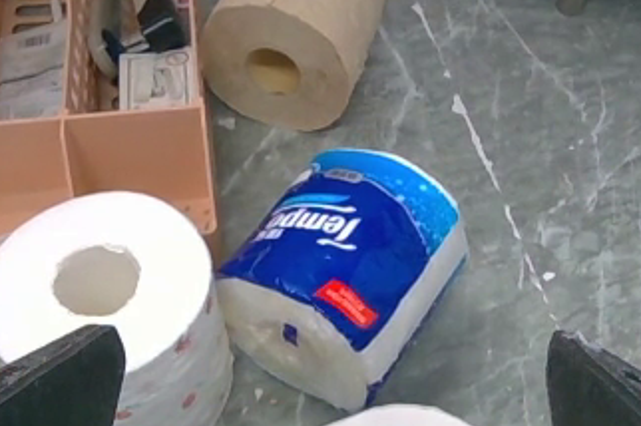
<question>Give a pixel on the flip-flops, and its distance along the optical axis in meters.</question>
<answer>I don't see the flip-flops anywhere in the frame.</answer>
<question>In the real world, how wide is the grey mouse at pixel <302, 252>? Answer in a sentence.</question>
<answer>I can't see the grey mouse here.</answer>
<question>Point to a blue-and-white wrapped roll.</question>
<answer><347, 265></answer>
